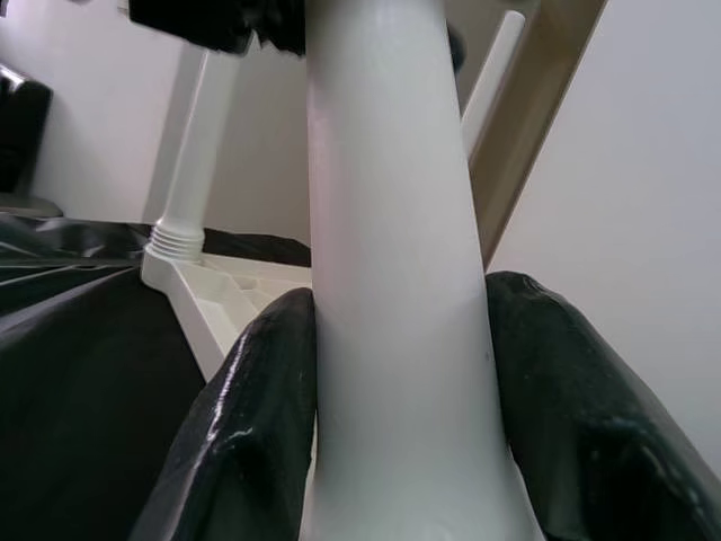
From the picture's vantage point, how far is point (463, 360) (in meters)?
0.081

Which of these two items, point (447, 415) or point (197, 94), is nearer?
point (447, 415)

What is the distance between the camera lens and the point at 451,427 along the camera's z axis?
0.252 ft

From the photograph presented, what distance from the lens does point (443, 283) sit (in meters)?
0.085

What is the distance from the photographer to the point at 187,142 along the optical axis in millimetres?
403

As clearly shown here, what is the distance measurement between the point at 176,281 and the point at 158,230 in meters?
0.055

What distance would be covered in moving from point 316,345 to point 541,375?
40 mm

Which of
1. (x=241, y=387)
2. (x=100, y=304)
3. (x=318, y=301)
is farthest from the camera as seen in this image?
(x=100, y=304)

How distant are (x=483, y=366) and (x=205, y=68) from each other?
1.286ft

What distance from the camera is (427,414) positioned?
0.253 ft

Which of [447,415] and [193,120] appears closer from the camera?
[447,415]

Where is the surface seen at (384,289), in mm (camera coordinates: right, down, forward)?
(5, 5, 85)

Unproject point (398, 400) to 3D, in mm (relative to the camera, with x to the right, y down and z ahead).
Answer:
(7, 23, 78)

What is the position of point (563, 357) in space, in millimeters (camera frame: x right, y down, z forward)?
(29, 13, 65)

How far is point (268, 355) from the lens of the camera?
0.070 metres

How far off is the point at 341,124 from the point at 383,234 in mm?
25

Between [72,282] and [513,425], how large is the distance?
40.5cm

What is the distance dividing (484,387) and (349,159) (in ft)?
0.165

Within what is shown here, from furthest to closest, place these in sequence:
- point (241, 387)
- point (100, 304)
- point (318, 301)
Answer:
point (100, 304) → point (318, 301) → point (241, 387)

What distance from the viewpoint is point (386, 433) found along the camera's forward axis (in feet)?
0.254

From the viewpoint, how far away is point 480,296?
0.289ft

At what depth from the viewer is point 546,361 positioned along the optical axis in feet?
0.219

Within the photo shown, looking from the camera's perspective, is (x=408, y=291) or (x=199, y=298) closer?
(x=408, y=291)
